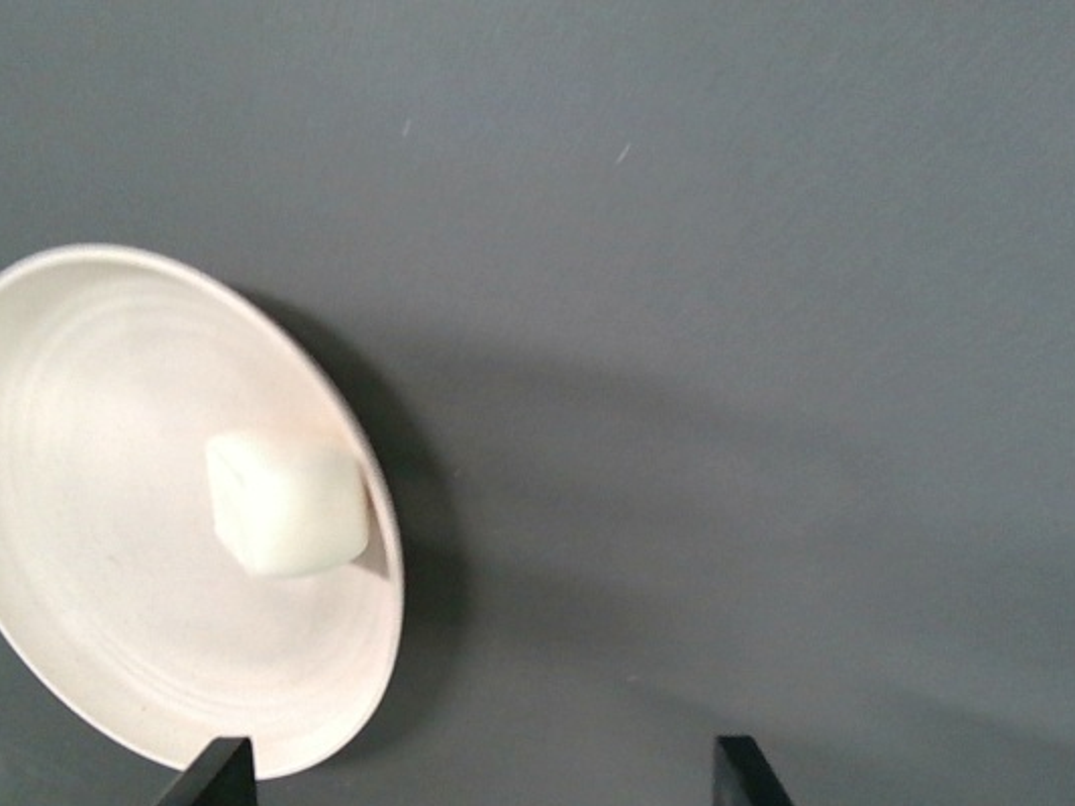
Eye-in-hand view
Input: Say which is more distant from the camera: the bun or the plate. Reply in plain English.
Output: Comparing the plate and the bun, the more distant object is the plate.
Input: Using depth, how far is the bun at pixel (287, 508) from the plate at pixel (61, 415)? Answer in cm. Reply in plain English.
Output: Going straight from the bun to the plate covers 11.9 centimetres.
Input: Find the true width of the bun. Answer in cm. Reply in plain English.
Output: The bun measures 5.1 centimetres across.
